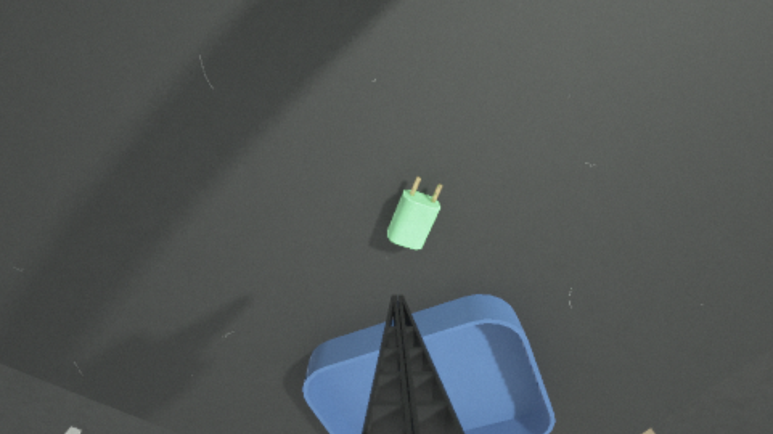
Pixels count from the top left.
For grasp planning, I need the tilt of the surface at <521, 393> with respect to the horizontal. around 0°
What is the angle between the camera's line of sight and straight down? around 27°
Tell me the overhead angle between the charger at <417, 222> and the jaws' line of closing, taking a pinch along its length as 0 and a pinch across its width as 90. around 71°
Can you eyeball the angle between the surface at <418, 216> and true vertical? around 90°
